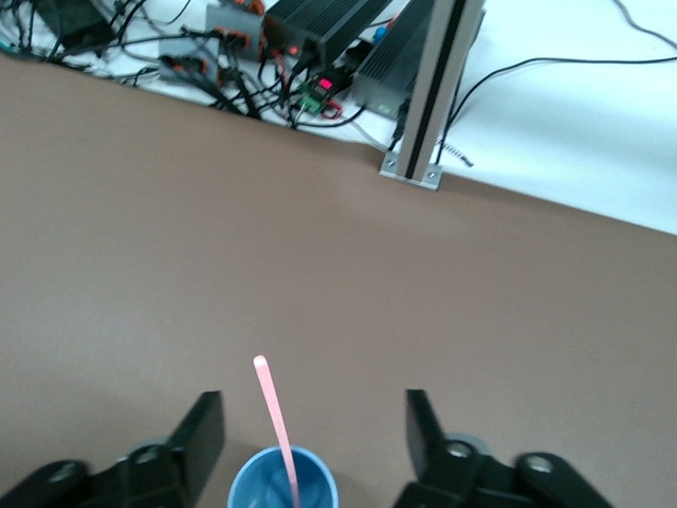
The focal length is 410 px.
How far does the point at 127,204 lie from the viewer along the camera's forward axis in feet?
1.690

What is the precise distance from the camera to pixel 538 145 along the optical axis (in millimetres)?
599

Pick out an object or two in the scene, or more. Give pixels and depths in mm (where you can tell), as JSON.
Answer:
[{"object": "chopstick", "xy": [274, 418]}, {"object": "blue cup", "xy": [258, 489], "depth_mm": 332}]

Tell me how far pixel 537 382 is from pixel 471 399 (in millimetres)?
78

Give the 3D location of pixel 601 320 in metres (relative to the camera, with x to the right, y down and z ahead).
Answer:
(0.304, 0.075, 0.474)

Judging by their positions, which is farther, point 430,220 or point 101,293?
point 430,220

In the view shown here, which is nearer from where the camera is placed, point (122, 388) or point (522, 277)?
point (122, 388)

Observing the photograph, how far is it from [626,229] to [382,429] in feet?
1.354

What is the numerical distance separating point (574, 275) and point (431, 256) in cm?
17.8

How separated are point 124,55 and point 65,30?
0.086 m

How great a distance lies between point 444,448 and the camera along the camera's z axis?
0.364ft

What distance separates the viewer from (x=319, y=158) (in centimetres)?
56.3

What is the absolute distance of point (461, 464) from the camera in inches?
4.08

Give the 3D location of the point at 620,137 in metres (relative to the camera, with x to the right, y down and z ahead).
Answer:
(0.421, -0.179, 0.612)

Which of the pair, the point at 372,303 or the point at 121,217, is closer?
the point at 372,303

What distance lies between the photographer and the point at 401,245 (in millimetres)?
507

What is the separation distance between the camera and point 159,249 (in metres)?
0.489

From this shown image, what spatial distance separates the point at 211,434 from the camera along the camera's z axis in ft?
0.457
